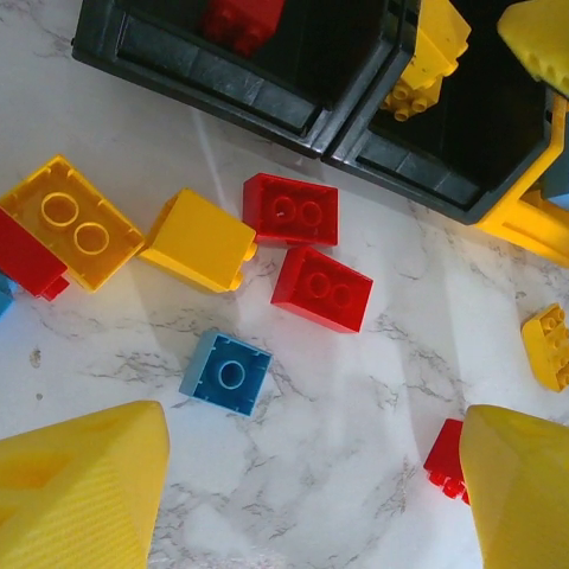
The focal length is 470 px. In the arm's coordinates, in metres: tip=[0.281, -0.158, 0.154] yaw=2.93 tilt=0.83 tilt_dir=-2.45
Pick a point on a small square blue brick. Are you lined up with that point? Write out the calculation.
Small square blue brick: pixel (225, 371)
Where the gripper would land, going straight down: (142, 371)
Offset right in the picture: about 0.034 m
Offset up in the picture: about 0.000 m
Picture right, in the arm's axes = (cos(yaw), sin(yaw)) = (cos(2.93), sin(2.93)) = (-0.978, 0.210)
Picture up, in the arm's axes = (-sin(yaw), cos(yaw)) = (-0.210, -0.978)
Move = offset right * picture right + offset up * picture up = 0.034 * (-0.978, 0.210) + 0.000 * (-0.210, -0.978) = (-0.033, 0.007) m
New position = tip + move = (0.281, -0.158) + (-0.033, 0.007) = (0.248, -0.151) m
Distance to move = sqrt((-0.033)^2 + 0.007^2) = 0.034 m
Lined up (within 0.02 m)? 0.034 >= 0.02, so no
